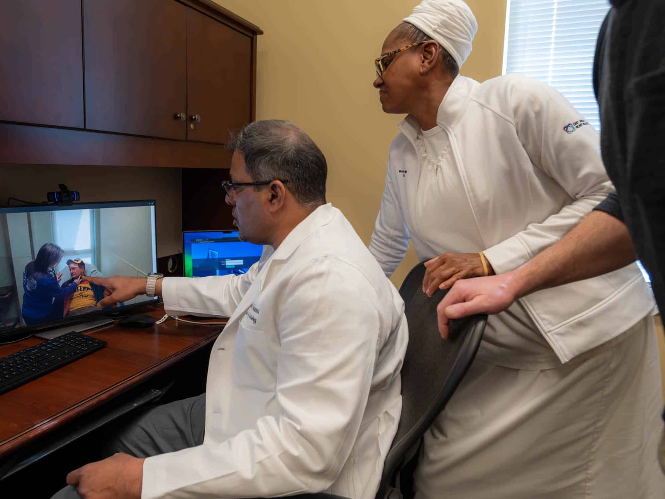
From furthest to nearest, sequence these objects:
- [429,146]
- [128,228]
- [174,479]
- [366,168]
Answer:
[366,168]
[128,228]
[429,146]
[174,479]

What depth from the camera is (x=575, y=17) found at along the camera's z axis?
6.56 ft

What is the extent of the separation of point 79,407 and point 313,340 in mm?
595

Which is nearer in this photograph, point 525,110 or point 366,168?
point 525,110

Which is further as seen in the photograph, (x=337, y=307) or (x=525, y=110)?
(x=525, y=110)

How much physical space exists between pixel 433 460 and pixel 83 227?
1310 mm

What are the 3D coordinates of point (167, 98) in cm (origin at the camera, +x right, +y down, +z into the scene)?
(-59, -54, 180)

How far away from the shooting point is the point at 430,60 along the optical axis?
57.3 inches

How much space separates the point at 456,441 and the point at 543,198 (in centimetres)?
67

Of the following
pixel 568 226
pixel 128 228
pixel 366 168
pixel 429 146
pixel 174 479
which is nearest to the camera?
pixel 174 479

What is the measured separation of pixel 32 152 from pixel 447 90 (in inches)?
46.4

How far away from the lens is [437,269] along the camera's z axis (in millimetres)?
1162

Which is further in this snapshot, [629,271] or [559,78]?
[559,78]

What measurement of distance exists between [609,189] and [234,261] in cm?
145

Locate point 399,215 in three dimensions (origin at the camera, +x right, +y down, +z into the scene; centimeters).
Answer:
(23, -12, 174)

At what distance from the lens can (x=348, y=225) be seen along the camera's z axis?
1.32 metres

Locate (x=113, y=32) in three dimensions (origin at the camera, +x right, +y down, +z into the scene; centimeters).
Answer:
(-68, -67, 155)

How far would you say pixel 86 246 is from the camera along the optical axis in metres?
1.69

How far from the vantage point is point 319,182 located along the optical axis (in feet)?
4.39

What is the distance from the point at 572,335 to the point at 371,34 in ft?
5.29

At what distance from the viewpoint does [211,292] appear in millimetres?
1749

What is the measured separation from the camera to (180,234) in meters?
2.59

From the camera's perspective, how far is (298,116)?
246 cm
